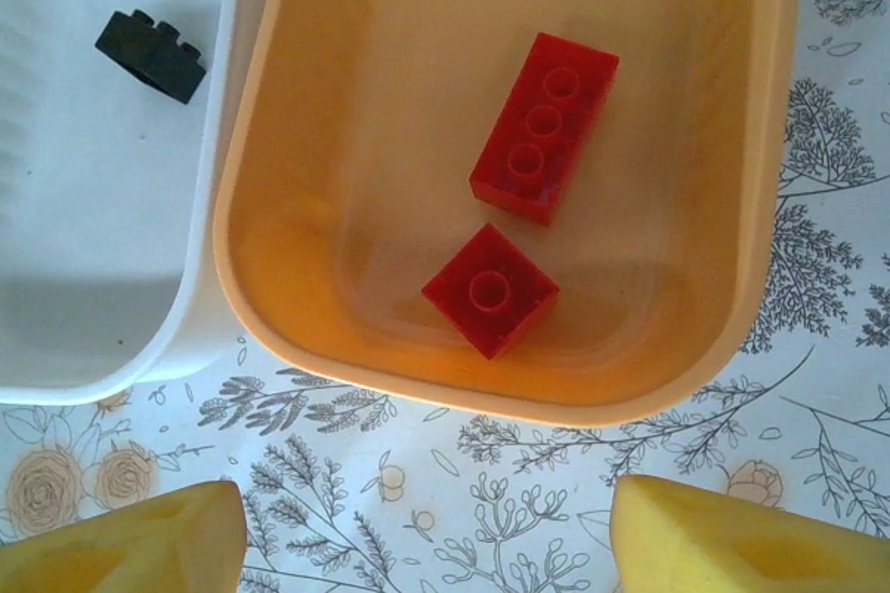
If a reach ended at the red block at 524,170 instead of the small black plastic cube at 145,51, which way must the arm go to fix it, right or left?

Left.

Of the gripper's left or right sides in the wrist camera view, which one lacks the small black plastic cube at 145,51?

Right.

